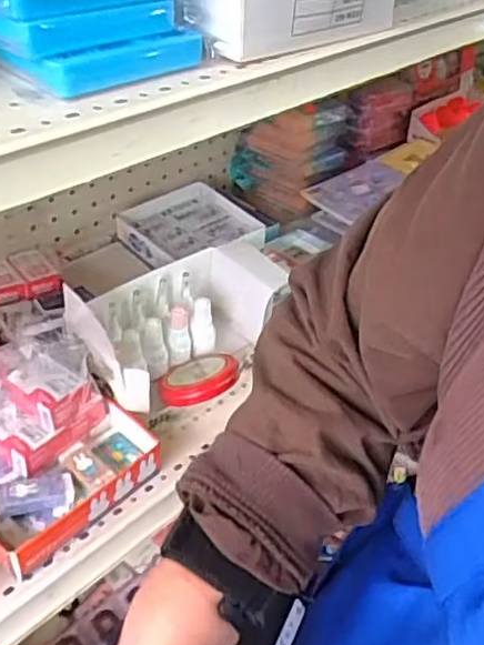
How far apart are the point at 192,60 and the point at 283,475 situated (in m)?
0.24

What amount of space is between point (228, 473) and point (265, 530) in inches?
1.32

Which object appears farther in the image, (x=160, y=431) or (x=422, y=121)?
(x=422, y=121)

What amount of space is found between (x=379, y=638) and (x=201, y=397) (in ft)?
0.99

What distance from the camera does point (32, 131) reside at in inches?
12.84

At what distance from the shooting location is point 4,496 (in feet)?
1.69

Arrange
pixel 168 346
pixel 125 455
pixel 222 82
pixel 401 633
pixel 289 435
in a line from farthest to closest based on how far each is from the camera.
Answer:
1. pixel 168 346
2. pixel 125 455
3. pixel 222 82
4. pixel 289 435
5. pixel 401 633

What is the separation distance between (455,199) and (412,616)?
18.9 cm

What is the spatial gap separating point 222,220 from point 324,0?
36.0 cm

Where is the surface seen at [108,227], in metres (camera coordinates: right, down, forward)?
(-0.154, -0.112, 0.784)

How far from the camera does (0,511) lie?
51.0 cm

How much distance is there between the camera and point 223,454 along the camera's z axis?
350 millimetres

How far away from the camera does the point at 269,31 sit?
40.6cm

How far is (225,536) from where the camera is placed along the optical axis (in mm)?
317

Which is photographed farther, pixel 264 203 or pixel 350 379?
pixel 264 203

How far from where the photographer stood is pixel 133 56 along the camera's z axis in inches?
14.73

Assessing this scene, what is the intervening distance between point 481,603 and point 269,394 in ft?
0.55

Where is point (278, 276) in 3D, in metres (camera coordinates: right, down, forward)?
(0.035, -0.045, 0.645)

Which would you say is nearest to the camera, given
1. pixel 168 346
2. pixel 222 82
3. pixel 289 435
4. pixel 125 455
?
pixel 289 435

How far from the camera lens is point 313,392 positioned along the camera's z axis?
345 millimetres

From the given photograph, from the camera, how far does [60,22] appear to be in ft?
1.13

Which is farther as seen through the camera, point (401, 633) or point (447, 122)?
point (447, 122)

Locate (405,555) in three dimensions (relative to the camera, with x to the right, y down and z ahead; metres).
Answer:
(0.084, 0.118, 0.354)
